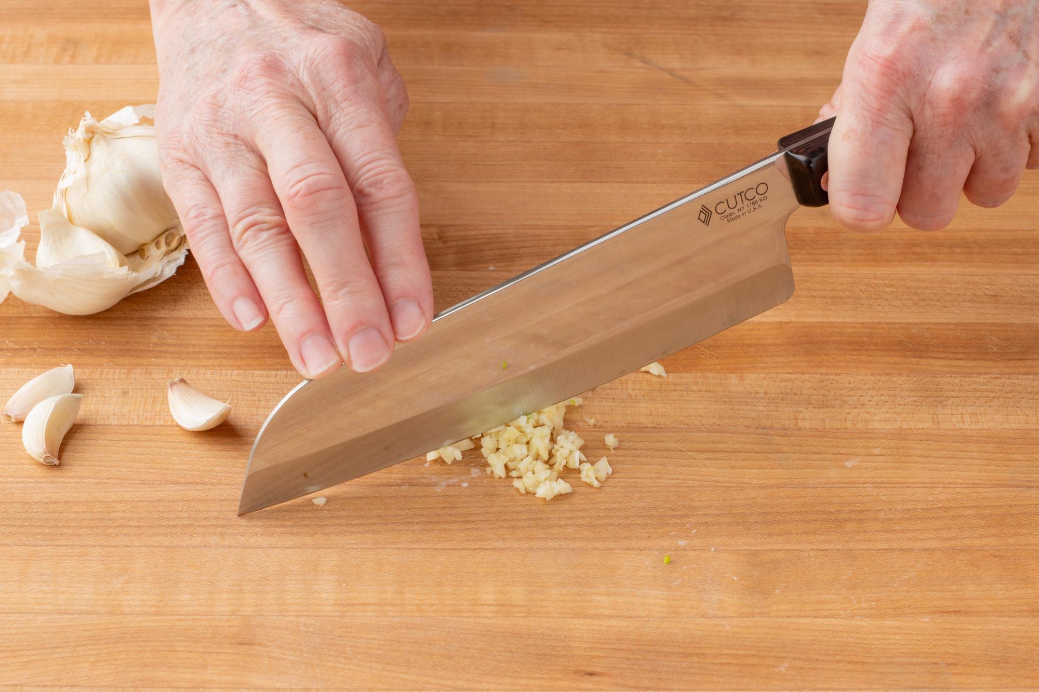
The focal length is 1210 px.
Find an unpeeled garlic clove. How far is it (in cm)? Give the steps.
Location: (49, 426)
Endpoints: (32, 457), (67, 394)
Span in pixels = √((67 − 32)² + (457 − 394)²) = 72 px
Physical span ≈ 2.2 cm
Distance from the camera = focal length × physical span ÷ span in pixels = 1210 × 2.2 ÷ 72 = 37.0 cm
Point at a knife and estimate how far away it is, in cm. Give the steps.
Location: (549, 330)
Endpoints: (242, 488), (824, 193)
Span in pixels = √((824 − 242)² + (488 − 193)²) = 652 px
Physical span ≈ 19.4 cm
Distance from the camera = focal length × physical span ÷ span in pixels = 1210 × 19.4 ÷ 652 = 36.0 cm
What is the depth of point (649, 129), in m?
0.465
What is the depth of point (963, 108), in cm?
34.5
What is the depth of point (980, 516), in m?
0.364
